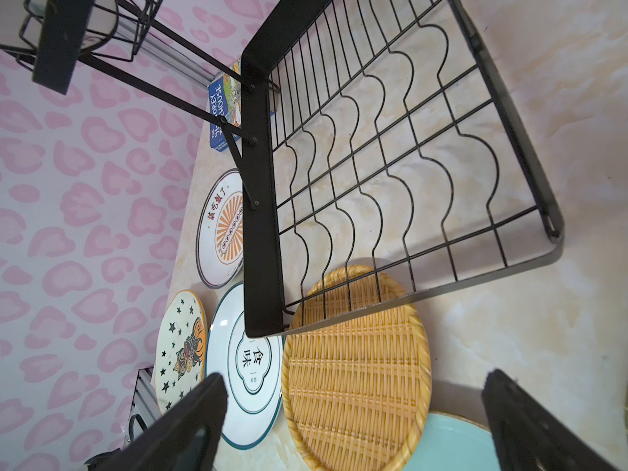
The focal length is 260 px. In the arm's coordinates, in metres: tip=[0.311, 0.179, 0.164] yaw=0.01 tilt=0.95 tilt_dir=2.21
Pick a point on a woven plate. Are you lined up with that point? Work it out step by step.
Woven plate: pixel (355, 367)
Spot straight below the gripper: (472, 343)
Gap right in the picture ~ -0.108 m
Gap up in the picture ~ -0.027 m
Picture right, in the arm's axes = (cos(yaw), sin(yaw)) = (cos(0.01), sin(0.01)) = (1.000, 0.010)
Picture up, in the arm's axes = (-sin(yaw), cos(yaw)) = (-0.010, 1.000)
Move = gap right * picture right + gap up * picture up = -0.108 * (1.000, 0.010) + (-0.027) * (-0.010, 1.000) = (-0.108, -0.028) m
Target = tip + move = (0.311, 0.179) + (-0.108, -0.028) = (0.203, 0.151) m
Length of the move = sqrt((-0.108)**2 + (-0.028)**2) = 0.112 m
Lined up (within 0.02 m)? 0.112 >= 0.02, so no
